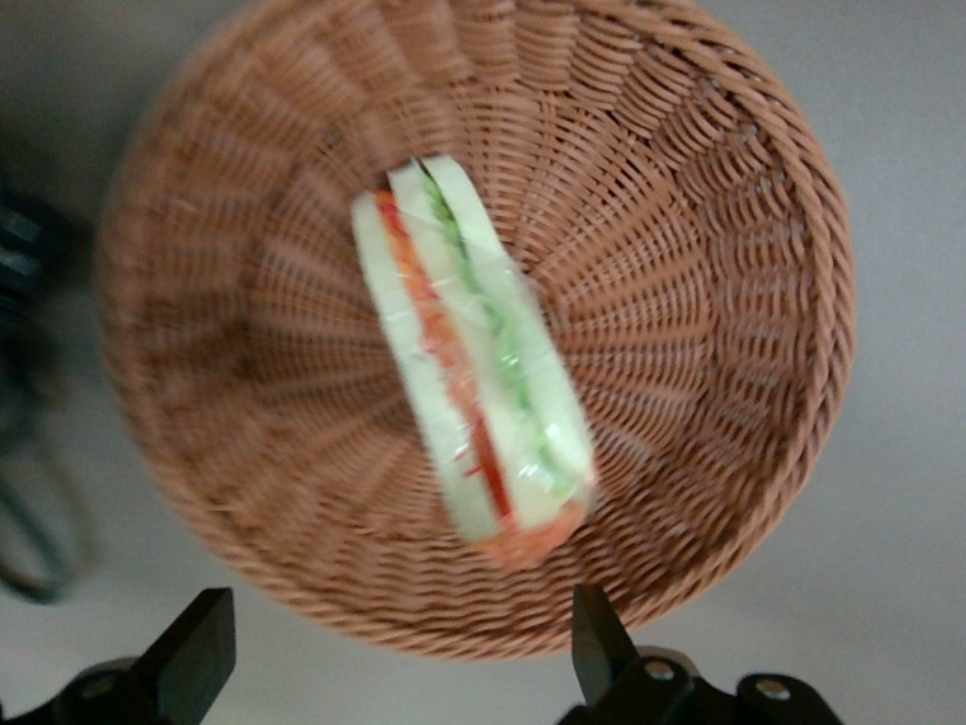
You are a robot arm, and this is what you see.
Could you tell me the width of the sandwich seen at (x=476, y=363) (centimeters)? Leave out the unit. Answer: 4.9
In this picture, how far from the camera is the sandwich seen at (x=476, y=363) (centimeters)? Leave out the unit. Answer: 18.4
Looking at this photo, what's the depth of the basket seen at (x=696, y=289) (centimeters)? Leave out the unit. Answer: 25.9
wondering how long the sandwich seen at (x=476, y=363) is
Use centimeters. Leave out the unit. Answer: 15.2
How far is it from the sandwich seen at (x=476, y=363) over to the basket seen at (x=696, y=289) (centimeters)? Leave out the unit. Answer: 12.6
